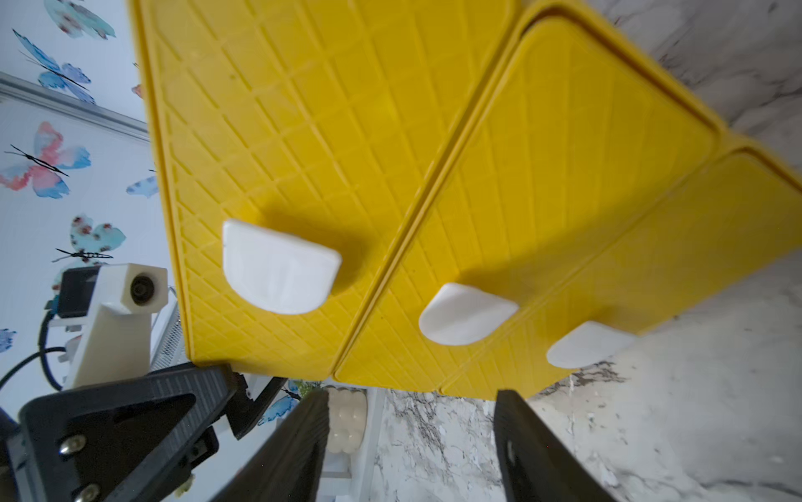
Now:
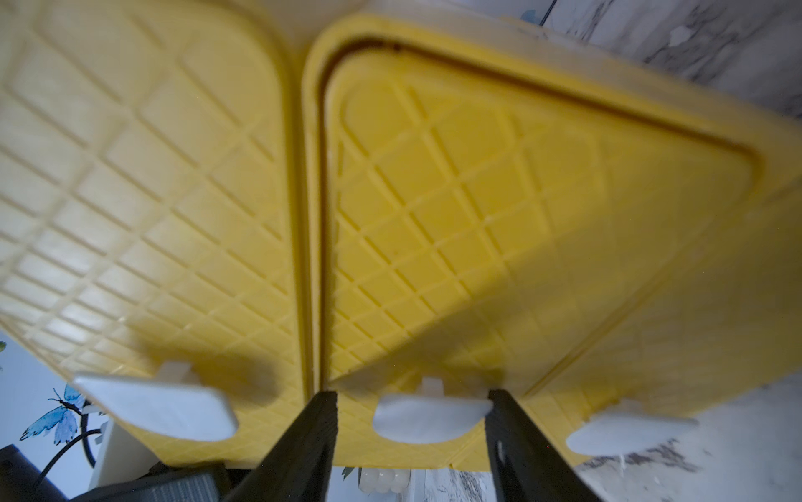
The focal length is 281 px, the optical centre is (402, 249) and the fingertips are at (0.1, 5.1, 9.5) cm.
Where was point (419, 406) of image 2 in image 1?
[467, 297]
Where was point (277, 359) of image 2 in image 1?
[378, 242]
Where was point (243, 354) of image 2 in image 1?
[353, 233]
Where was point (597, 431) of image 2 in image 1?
[572, 341]
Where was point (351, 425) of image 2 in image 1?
[392, 319]
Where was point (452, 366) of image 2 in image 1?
[494, 271]
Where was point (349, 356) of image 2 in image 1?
[422, 256]
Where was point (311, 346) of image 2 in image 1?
[404, 237]
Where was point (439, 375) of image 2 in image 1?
[482, 279]
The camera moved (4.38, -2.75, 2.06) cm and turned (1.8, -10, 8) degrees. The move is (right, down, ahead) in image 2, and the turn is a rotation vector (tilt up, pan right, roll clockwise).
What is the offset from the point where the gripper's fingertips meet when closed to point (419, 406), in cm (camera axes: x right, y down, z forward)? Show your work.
Match in image 1: (467, 297)
Lens distortion: small
With the camera's turn undone = (467, 297) rotated by (-1.8, 10, -8) degrees = (529, 296)
Shift in x = 529 − 419 = 110 px
Pixels from centre = 529 − 402 = 127 px
Depth = (focal length × move right − pixels from centre × move ahead) ÷ shift = (281 × 4.38 − 127 × 2.06) ÷ 110 = (1230.78 − 261.62) ÷ 110 = 969.16 ÷ 110 = 8.8 cm
Right of the camera ≈ 0.5 cm
Down from the camera ≈ 4.6 cm
Offset = (right, down, depth) − fingertips = (0.5, 4.6, 8.8) − (0.1, 5.1, 9.5) = (0.4, -0.5, -0.7) cm
Between the fingers? yes
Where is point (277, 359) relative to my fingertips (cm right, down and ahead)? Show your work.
Match in image 1: (378, 242)
Lens distortion: small
With the camera's turn undone = (378, 242) rotated by (-1.8, 10, -8) degrees = (427, 251)
Shift in x = 427 − 277 = 150 px
Pixels from centre = 427 − 402 = 25 px
Depth = (focal length × move right − pixels from centre × move ahead) ÷ shift = (281 × 4.38 − 25 × 2.06) ÷ 150 = (1230.78 − 51.5) ÷ 150 = 1179.28 ÷ 150 = 7.9 cm
Right of the camera ≈ -3.5 cm
Down from the camera ≈ 2.9 cm
Offset = (right, down, depth) − fingertips = (-3.5, 2.9, 7.9) − (0.1, 5.1, 9.5) = (-3.6, -2.2, -1.6) cm
Between the fingers? no
